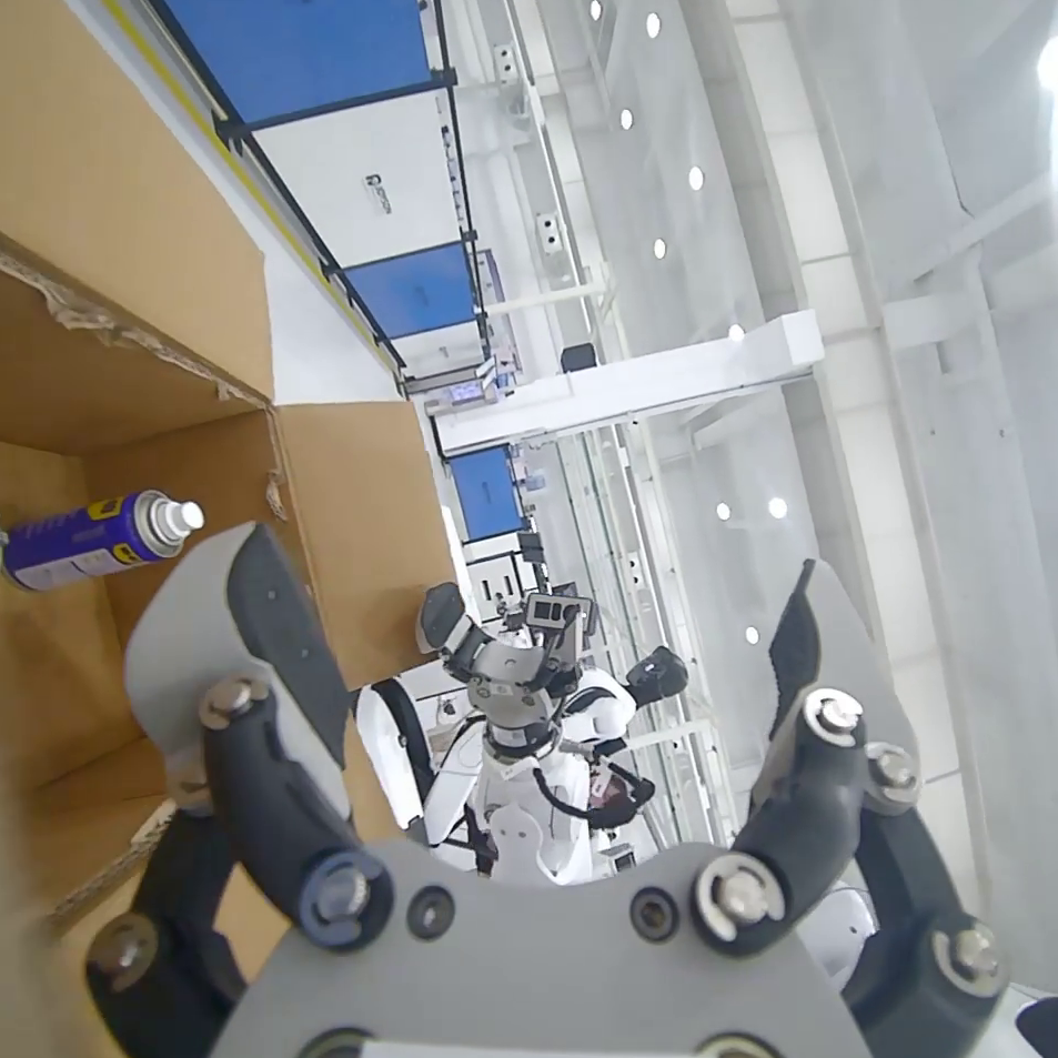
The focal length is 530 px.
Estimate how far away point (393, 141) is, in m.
2.673
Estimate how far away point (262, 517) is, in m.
0.390
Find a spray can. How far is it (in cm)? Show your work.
Pixel: (88, 535)
Endpoints: (2, 565), (203, 512)
Span in pixels = √((203 − 2)² + (565 − 512)²) = 208 px
Physical span ≈ 12.1 cm
Distance from the camera = focal length × physical span / span in pixels = 530 × 12.1 / 208 = 30.8 cm
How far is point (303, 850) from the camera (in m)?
0.067
